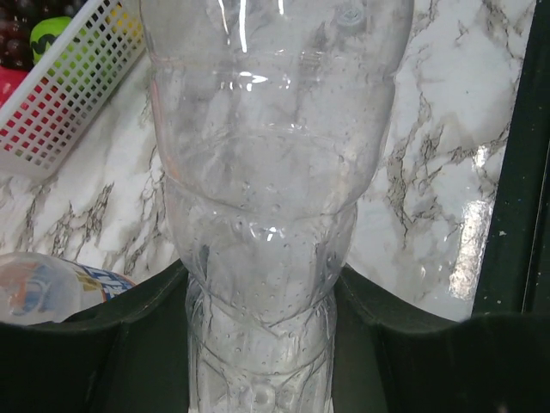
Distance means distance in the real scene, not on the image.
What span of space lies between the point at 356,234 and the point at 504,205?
128mm

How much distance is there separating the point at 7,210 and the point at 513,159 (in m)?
0.550

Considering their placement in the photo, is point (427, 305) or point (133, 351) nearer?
point (133, 351)

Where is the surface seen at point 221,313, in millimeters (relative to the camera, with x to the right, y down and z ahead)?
(-13, 24, 78)

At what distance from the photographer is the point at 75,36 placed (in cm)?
33.1

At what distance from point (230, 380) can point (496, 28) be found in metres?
0.414

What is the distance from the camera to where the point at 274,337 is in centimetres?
7.6

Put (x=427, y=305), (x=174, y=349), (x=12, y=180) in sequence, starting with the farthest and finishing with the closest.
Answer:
(x=12, y=180)
(x=427, y=305)
(x=174, y=349)

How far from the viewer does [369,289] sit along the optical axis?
9.5 cm

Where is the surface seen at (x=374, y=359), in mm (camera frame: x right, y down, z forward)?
(19, 30, 67)

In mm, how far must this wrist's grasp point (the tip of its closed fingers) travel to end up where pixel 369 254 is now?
169

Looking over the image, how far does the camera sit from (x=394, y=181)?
0.309 meters

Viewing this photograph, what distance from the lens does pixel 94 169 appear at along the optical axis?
1.290 feet

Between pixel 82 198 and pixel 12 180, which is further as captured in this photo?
pixel 12 180

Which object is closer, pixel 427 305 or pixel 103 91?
pixel 427 305

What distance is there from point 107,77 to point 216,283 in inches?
16.22

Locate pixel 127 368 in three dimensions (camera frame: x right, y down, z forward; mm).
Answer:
(-32, 33, 70)

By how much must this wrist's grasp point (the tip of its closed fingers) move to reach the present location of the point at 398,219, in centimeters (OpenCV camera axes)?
(11.3, -1.1, 14.7)

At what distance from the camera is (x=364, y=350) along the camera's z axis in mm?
74

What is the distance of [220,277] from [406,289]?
23.8 cm

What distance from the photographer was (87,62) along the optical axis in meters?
0.360

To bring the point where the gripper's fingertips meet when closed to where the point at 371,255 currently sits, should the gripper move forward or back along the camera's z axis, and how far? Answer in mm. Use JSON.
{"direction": "forward", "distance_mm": 143}

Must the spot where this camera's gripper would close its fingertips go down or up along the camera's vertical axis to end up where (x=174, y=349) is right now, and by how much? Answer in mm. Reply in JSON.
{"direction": "down", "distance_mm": 23}

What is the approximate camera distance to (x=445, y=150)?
30.8 centimetres

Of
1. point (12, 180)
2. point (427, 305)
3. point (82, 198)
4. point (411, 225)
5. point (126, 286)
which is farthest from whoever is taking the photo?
point (12, 180)

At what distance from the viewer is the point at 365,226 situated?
30.1 cm

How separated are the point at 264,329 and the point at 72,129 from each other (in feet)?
1.351
